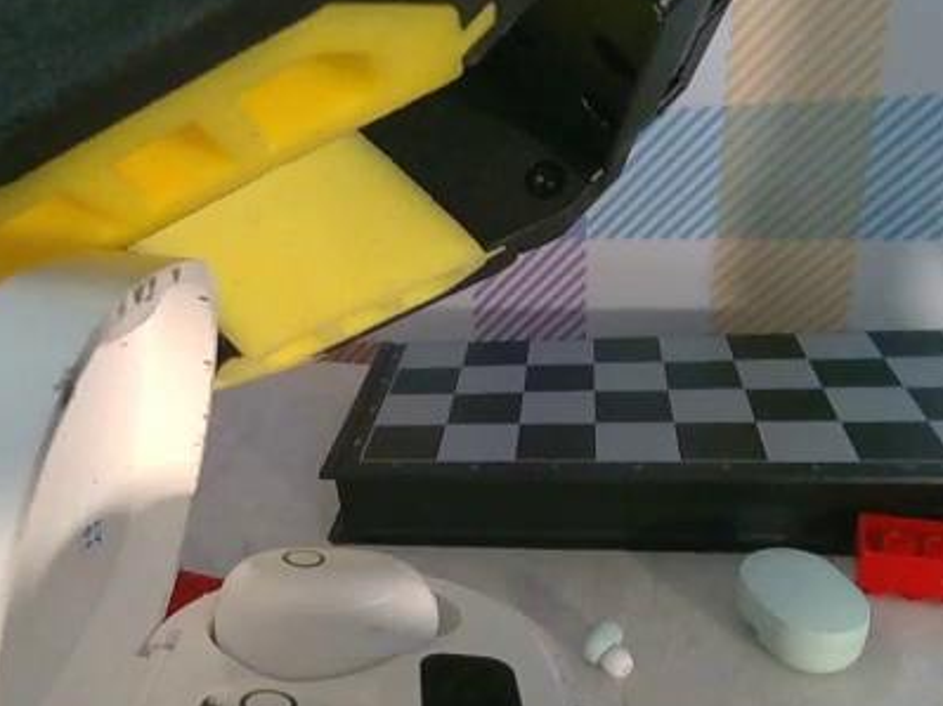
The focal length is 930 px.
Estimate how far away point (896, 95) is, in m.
0.553
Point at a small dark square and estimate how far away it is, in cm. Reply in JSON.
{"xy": [878, 440], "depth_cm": 44.3}
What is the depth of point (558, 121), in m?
0.134
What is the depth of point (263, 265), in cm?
14.3
